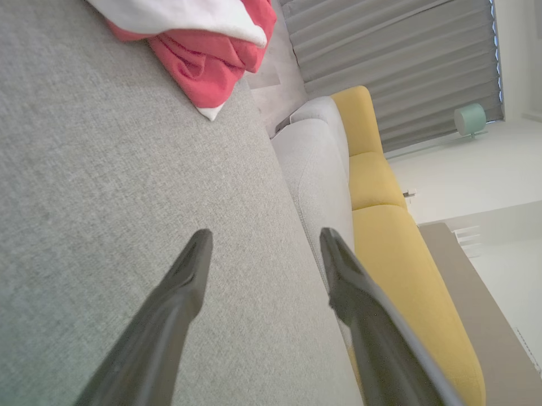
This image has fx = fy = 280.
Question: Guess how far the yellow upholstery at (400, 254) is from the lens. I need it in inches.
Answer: 47.8 inches

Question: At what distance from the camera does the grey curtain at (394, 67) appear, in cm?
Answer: 326.6 centimetres

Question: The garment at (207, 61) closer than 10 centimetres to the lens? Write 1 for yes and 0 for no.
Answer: 0

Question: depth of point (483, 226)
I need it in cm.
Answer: 178.8 centimetres

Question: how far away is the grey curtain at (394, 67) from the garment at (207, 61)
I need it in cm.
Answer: 371.6 centimetres

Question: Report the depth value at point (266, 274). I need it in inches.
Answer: 9.7 inches

